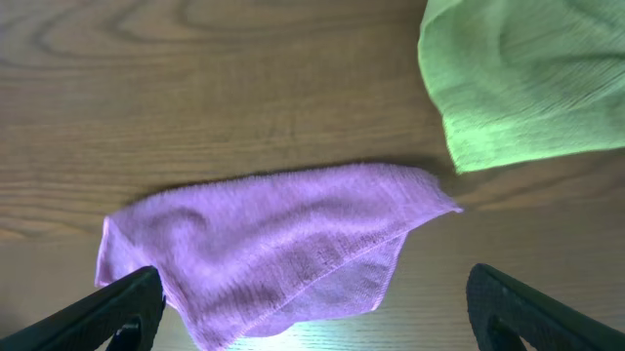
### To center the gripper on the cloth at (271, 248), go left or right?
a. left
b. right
a

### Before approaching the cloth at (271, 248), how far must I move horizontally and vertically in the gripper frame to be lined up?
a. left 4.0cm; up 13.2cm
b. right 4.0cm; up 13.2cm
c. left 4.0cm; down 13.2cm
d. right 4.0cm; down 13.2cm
c

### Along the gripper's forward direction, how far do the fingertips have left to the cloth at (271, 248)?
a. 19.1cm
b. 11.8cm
a

